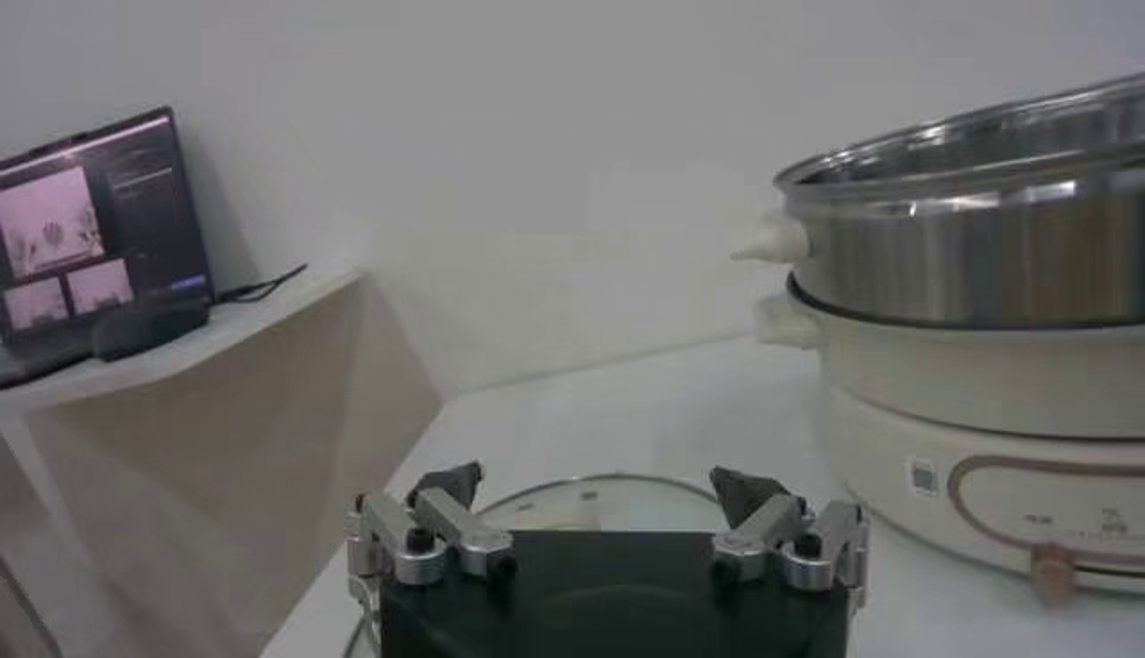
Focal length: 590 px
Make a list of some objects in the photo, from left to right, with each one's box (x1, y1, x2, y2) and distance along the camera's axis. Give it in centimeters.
laptop: [0, 107, 213, 388]; 77.5 cm
glass lid: [344, 474, 726, 658]; 49.0 cm
white electric cooker: [739, 75, 1145, 603]; 27.1 cm
stainless steel steamer pot: [741, 75, 1145, 329]; 24.5 cm

